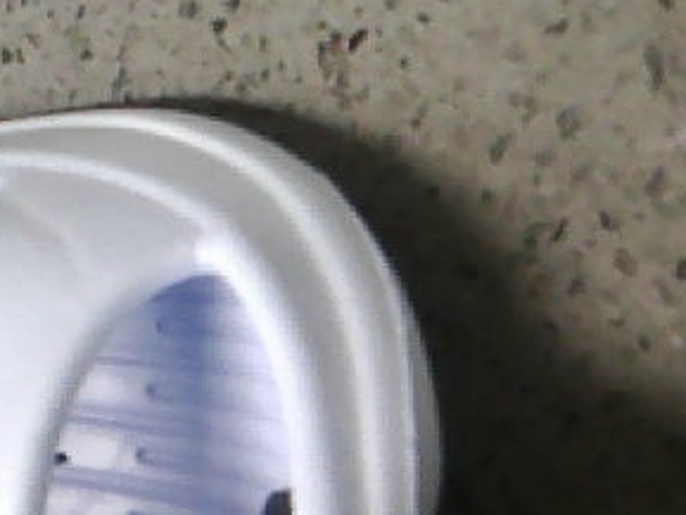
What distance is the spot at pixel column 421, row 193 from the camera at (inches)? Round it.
5 in

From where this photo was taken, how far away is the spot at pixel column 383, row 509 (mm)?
99 mm

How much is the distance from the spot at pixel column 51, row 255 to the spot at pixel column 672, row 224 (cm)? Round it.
7 cm

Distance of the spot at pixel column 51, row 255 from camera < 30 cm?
yes

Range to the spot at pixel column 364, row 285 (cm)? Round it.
11 cm

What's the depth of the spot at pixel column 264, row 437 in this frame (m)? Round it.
0.14 m

